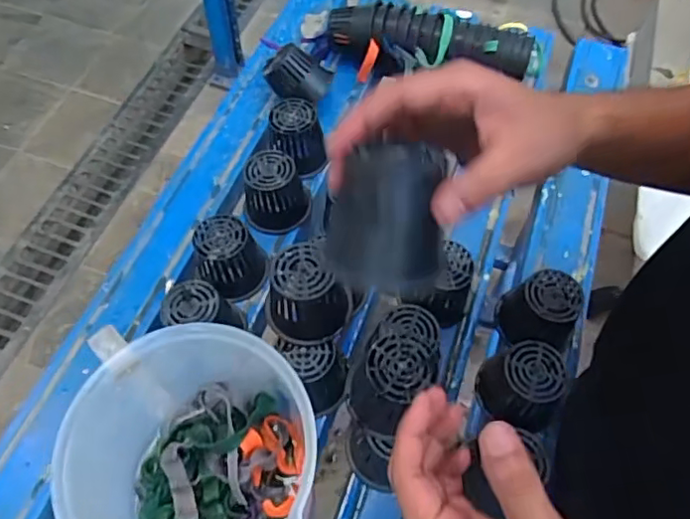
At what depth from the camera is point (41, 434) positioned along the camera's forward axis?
1.760 ft

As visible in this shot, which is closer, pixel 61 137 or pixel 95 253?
pixel 95 253

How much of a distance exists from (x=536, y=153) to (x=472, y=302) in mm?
317

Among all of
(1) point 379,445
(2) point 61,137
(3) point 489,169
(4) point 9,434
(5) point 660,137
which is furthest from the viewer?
(2) point 61,137

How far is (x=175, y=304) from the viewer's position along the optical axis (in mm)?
540

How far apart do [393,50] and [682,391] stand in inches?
20.13

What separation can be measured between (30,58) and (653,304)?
209.1 cm

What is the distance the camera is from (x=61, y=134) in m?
1.794

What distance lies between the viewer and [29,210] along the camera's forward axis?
5.482ft

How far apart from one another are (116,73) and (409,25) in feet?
4.952

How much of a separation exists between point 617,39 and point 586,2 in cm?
23.9

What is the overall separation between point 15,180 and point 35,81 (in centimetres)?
42.5

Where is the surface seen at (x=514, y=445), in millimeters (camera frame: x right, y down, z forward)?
(79, 86, 268)

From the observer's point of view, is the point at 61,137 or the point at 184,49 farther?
the point at 184,49

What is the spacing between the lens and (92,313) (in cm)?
60.3

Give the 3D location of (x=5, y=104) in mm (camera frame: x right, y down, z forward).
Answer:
(-1081, -492, 1846)

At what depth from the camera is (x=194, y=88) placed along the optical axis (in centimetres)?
190.4

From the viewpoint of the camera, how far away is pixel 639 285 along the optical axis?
1.386 ft

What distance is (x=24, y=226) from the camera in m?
1.655

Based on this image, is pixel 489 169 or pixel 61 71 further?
pixel 61 71

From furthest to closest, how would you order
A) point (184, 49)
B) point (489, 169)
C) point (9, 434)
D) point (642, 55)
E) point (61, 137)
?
point (184, 49), point (61, 137), point (642, 55), point (9, 434), point (489, 169)

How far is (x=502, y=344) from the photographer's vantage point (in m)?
0.585

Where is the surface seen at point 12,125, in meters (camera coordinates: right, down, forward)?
(-1.038, -0.417, 1.810)
